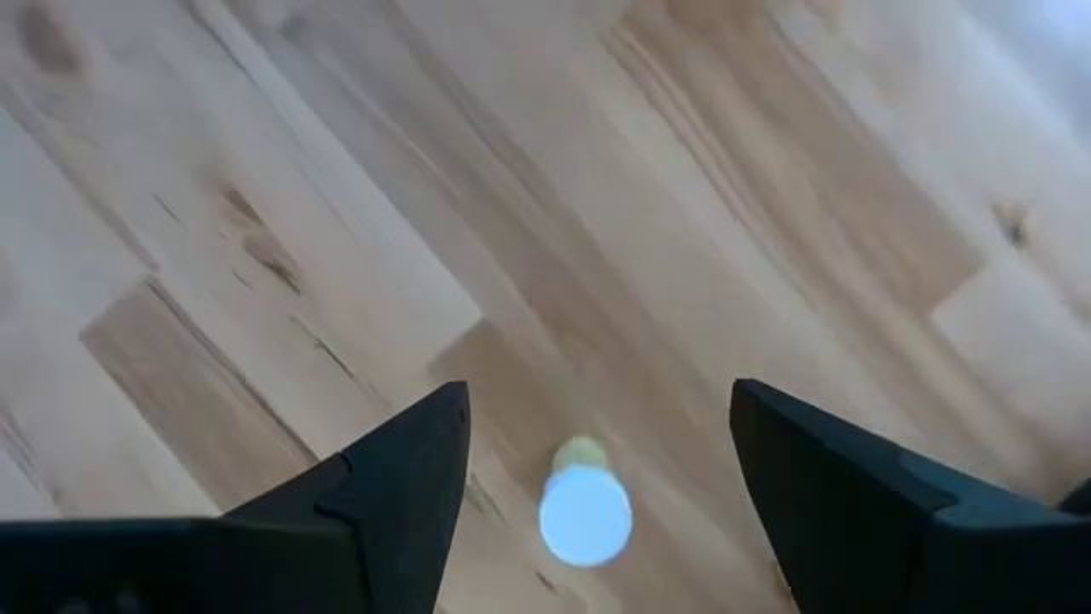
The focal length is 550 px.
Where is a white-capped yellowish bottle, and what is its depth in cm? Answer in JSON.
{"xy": [582, 502], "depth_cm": 15.4}
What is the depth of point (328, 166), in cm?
21.9
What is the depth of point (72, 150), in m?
0.221
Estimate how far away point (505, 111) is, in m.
0.218
